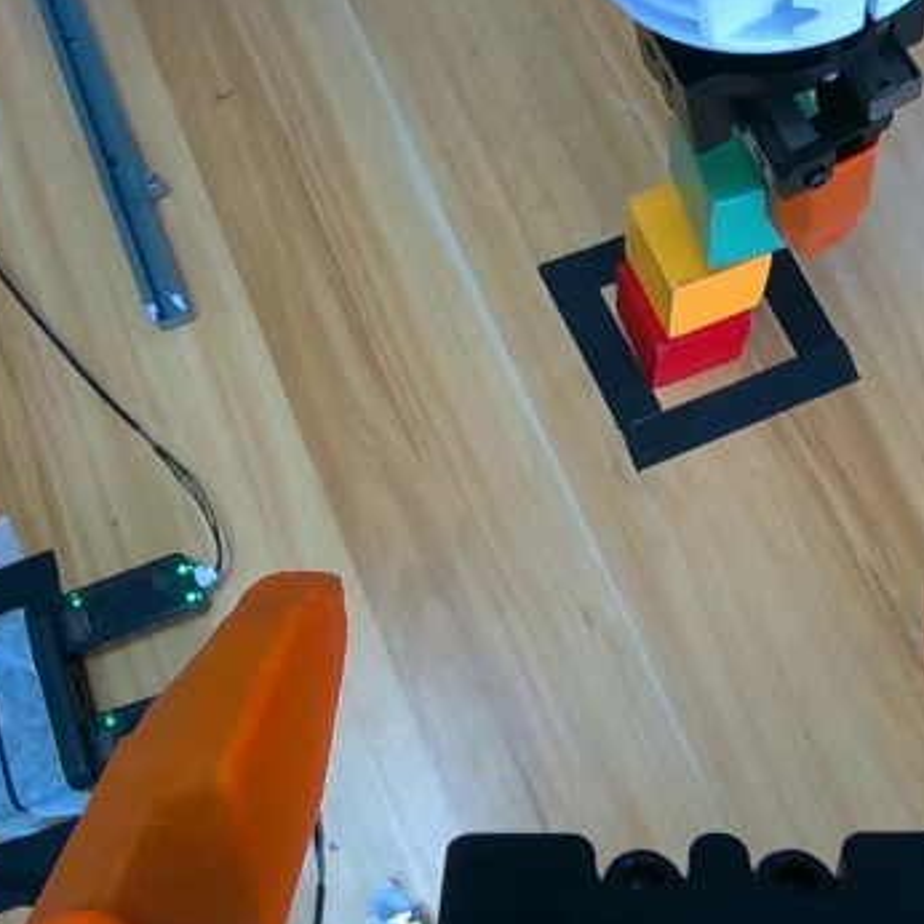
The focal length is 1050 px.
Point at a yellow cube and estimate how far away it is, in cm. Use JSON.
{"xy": [693, 297], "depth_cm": 37.3}
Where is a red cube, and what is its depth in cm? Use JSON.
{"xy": [668, 359], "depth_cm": 41.4}
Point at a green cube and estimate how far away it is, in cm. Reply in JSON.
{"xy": [722, 190], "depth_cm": 30.5}
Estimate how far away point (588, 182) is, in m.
0.46
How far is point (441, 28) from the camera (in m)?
0.48
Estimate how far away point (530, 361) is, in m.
0.44
